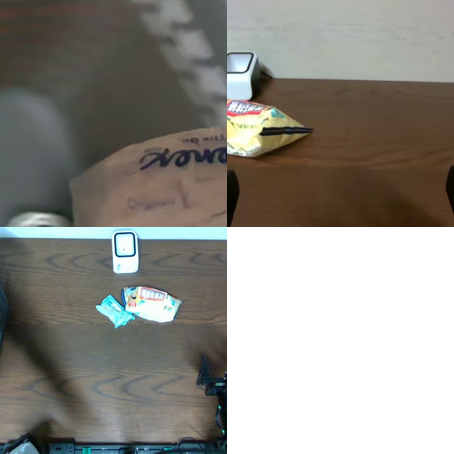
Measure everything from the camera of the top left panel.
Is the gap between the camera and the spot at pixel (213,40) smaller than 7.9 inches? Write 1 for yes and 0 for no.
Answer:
0
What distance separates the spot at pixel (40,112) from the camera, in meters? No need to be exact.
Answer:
0.55 meters.
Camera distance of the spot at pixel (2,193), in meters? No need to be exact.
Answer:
0.49 meters.
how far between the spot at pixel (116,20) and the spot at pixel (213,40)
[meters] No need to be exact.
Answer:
0.10 meters.
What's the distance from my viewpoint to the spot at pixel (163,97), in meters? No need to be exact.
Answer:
0.45 meters.
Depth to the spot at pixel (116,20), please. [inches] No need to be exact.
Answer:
18 inches.
